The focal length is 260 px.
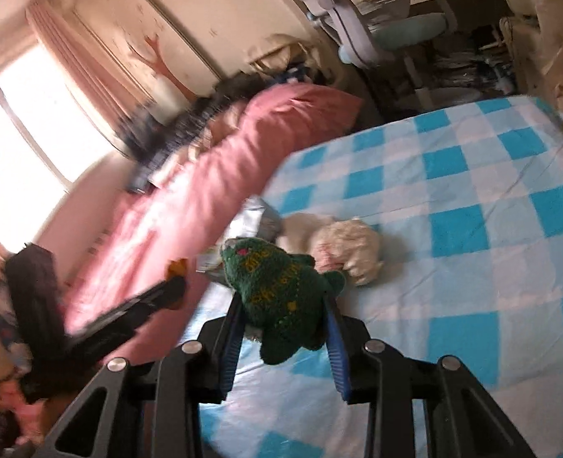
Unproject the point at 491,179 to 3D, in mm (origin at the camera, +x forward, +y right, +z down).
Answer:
(196, 218, -53)

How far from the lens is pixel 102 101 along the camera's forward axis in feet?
3.920

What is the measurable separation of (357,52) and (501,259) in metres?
0.644

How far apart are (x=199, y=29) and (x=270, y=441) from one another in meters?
1.675

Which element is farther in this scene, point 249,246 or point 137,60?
point 137,60

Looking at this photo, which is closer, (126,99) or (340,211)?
(340,211)

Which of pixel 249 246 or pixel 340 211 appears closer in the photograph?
pixel 249 246

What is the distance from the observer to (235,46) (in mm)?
1122

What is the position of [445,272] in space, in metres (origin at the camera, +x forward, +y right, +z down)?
(0.178, 0.136, 0.035)

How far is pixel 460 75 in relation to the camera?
0.946 meters

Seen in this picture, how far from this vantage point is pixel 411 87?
3.642 ft

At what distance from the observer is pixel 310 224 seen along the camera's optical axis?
1.010 feet

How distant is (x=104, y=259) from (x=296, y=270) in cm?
123.0

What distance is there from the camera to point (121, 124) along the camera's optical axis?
1312mm

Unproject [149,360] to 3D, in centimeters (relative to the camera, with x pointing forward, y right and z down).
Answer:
(29.7, -19.0, 18.6)

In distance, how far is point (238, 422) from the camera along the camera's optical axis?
18.4 centimetres

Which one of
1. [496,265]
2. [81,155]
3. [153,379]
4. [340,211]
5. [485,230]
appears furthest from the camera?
[81,155]

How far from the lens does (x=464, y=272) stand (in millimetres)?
166

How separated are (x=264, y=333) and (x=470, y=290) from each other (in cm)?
15.9

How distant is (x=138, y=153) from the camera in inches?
55.83

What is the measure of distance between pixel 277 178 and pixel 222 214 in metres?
0.126

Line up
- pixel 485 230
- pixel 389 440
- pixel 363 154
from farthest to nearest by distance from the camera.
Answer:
1. pixel 363 154
2. pixel 485 230
3. pixel 389 440

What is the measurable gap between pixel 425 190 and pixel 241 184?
1.122ft
